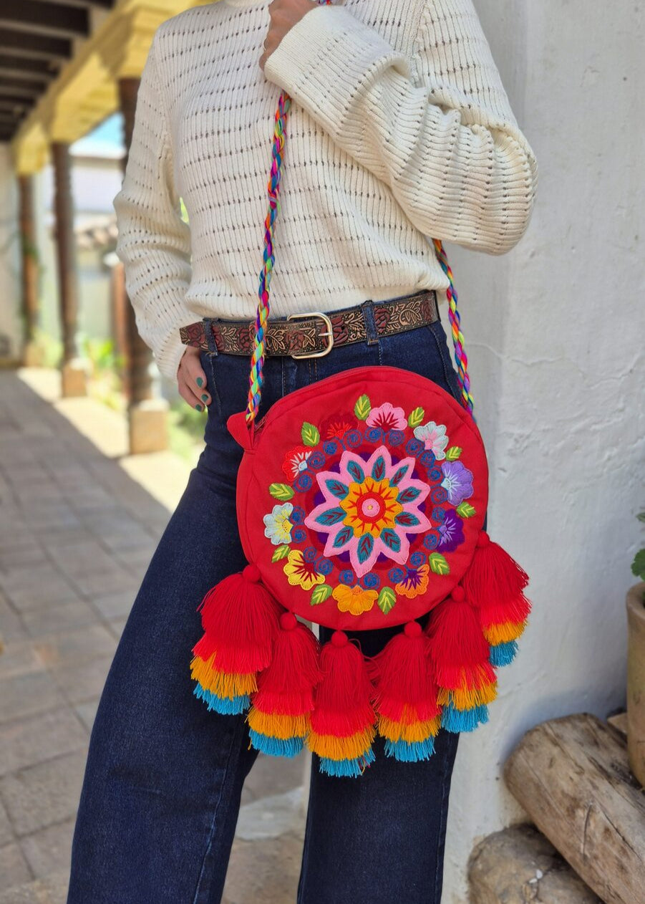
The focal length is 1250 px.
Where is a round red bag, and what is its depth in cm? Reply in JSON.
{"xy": [361, 497], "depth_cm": 122.1}
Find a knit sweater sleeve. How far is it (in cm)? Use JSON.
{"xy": [154, 228], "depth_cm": 151.2}
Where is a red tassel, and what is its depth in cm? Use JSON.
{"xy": [343, 710], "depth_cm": 121.8}
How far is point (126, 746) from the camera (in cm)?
128.9
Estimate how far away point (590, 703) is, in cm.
173.5
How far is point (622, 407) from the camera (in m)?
1.65
